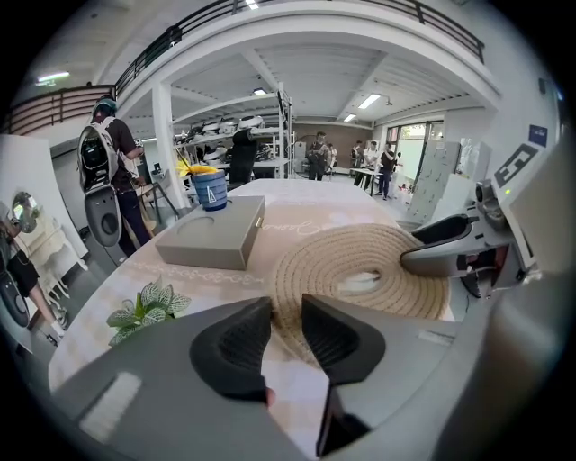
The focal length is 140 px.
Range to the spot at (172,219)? 1.91 metres
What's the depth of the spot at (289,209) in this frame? 0.42 metres
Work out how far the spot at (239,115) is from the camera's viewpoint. 1.92 metres
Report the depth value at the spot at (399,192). 3.23 metres
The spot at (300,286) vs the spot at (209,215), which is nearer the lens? the spot at (300,286)
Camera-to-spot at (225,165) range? 1.75 metres
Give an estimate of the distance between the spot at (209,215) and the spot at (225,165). 1.86 metres
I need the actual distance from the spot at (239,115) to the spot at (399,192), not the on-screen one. 4.41 metres
